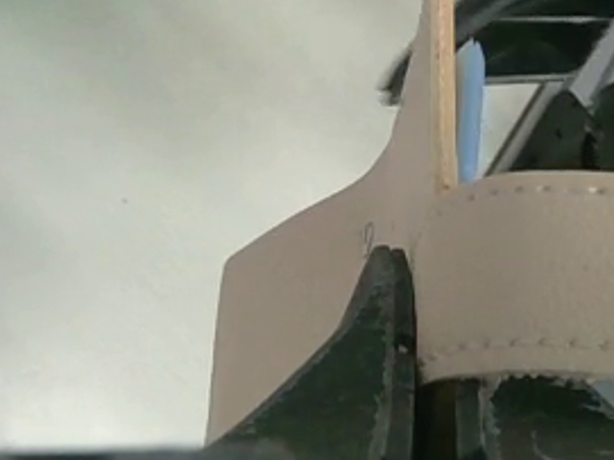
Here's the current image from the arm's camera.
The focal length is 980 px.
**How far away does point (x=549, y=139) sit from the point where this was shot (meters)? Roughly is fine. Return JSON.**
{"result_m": 0.72}

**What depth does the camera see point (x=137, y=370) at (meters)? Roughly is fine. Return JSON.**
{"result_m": 0.52}

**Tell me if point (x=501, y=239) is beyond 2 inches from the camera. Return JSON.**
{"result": true}

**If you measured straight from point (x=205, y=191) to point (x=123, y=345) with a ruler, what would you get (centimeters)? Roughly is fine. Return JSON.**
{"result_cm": 10}

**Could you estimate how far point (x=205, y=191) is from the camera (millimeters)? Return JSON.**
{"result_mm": 571}

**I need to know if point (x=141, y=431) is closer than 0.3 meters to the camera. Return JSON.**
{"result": false}

